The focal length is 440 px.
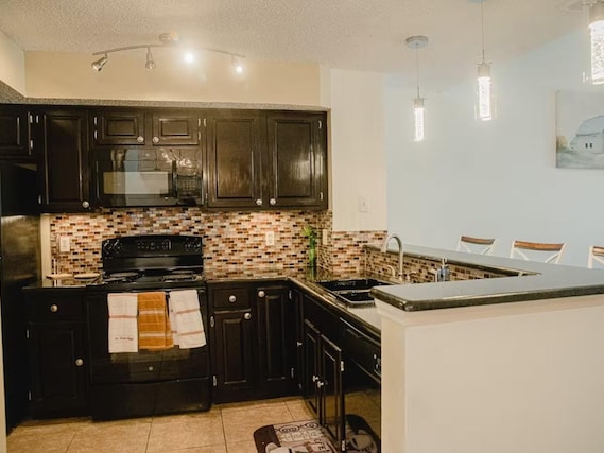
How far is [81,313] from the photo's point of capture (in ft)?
9.54

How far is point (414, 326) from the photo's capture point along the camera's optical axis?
4.15 ft

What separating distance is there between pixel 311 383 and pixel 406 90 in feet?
9.42

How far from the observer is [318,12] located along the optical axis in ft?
7.81

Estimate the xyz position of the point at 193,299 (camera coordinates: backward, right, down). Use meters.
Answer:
(-2.95, -0.73, 0.49)

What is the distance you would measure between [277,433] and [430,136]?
122 inches

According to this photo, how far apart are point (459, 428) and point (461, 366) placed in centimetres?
19

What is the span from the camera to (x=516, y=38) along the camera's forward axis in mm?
2755

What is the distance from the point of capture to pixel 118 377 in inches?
115

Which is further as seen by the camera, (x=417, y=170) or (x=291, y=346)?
(x=417, y=170)

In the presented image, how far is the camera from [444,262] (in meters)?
2.32

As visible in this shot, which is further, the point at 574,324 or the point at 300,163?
the point at 300,163

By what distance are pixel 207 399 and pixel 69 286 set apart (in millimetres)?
1190

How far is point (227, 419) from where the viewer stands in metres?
2.91

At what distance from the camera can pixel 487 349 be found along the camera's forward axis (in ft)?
4.39

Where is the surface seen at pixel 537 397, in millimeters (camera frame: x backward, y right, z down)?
(-1393, 753, 546)

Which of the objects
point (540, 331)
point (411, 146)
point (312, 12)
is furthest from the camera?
point (411, 146)

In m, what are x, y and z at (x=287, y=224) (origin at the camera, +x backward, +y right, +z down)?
(-3.70, -0.12, -0.02)

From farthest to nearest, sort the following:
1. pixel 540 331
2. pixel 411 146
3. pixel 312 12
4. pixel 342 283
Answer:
pixel 411 146
pixel 342 283
pixel 312 12
pixel 540 331

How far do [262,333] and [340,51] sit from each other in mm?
2017

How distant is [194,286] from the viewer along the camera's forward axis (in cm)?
299

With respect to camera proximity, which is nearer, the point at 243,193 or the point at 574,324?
the point at 574,324

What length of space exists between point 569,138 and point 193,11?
422 cm
